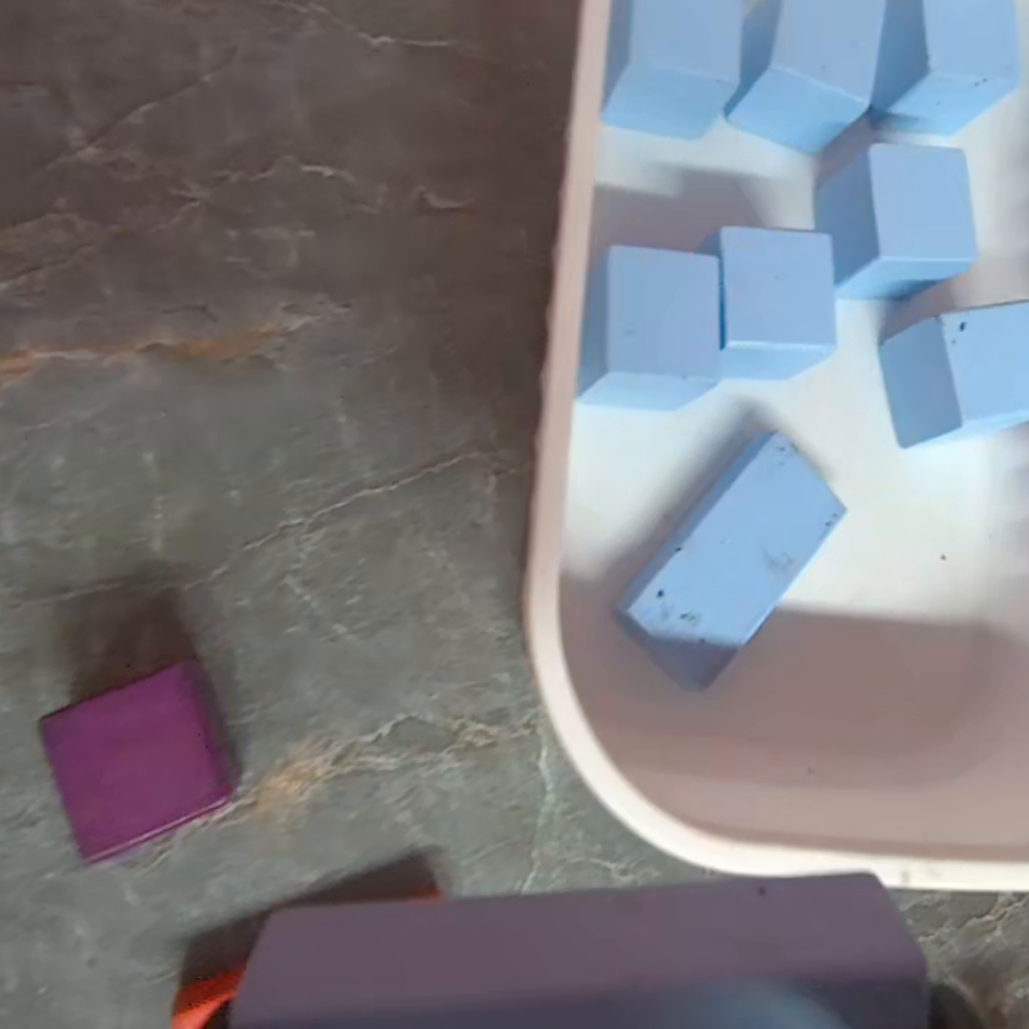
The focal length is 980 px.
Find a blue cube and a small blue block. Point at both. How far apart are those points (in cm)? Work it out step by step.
Blue cube: at (677, 41), depth ≈ 24.5 cm
Small blue block: at (814, 35), depth ≈ 25.5 cm
Gap in the image plane ≈ 3.7 cm
Depth gap = 25.5 − 24.5 = 1.0 cm
Distance = √(gap in the image plane² + depth gap²) = √(3.7² + 1.0²) = 3.8 cm
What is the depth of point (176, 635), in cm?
22.9
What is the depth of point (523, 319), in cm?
26.0
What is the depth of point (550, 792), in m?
0.246
